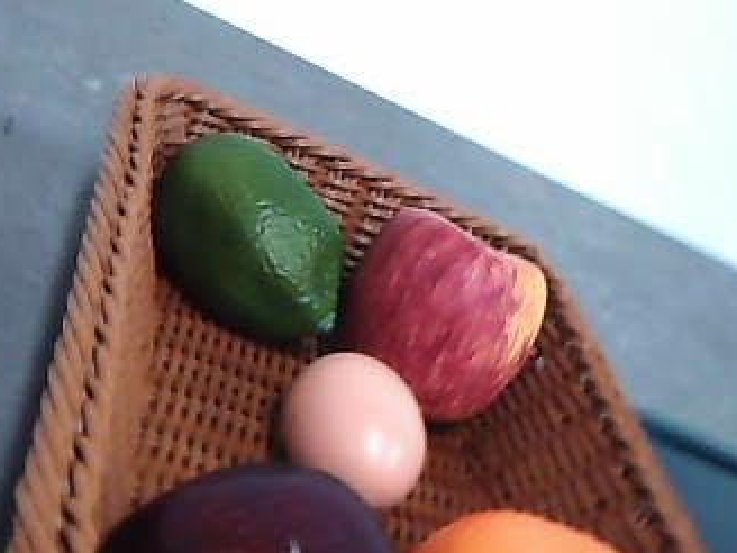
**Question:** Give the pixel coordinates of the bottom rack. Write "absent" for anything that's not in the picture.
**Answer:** absent

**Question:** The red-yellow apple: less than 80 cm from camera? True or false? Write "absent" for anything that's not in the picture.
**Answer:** True.

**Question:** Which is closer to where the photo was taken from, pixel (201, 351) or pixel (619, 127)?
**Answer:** Pixel (201, 351).

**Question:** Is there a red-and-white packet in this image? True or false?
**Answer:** False.

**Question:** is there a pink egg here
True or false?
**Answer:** True.

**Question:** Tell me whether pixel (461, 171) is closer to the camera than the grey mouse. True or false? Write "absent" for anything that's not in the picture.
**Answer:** absent

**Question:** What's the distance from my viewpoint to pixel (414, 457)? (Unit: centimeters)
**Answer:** 30.4 cm.

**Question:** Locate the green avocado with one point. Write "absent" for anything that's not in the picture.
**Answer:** (248, 237)

